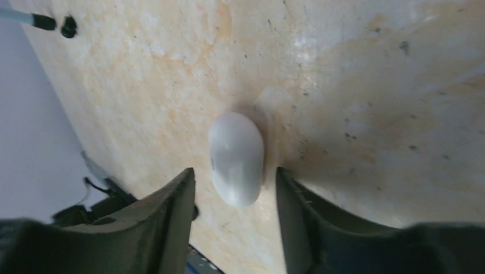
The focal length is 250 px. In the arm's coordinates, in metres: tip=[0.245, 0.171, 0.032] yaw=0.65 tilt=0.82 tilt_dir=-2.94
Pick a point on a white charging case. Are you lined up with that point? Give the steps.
White charging case: pixel (235, 157)
Spot straight below the gripper: (236, 172)
Offset right in the picture ≈ 0.006 m
Offset up in the picture ≈ 0.017 m
Picture right, in the arm's axes = (cos(yaw), sin(yaw)) = (cos(0.65), sin(0.65)) = (0.796, 0.605)
Picture up, in the arm's axes = (-sin(yaw), cos(yaw)) = (-0.605, 0.796)
Move = offset right × picture right + offset up × picture up = 0.006 × (0.796, 0.605) + 0.017 × (-0.605, 0.796) = (-0.006, 0.017) m
New position = tip + move = (0.245, 0.171) + (-0.006, 0.017) = (0.239, 0.188) m
Length of the move = √((-0.006)² + 0.017²) = 0.018 m
Lined up (within 0.02 m)? 0.018 < 0.02, so yes
